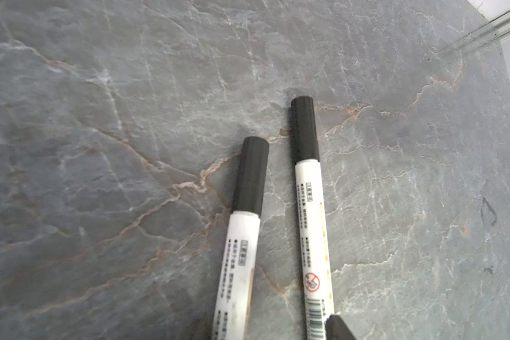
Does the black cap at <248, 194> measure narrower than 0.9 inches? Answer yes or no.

Yes

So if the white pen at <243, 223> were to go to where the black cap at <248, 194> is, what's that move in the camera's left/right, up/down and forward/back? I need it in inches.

Right: 0.1 inches; up: 0.5 inches; forward: 0.2 inches

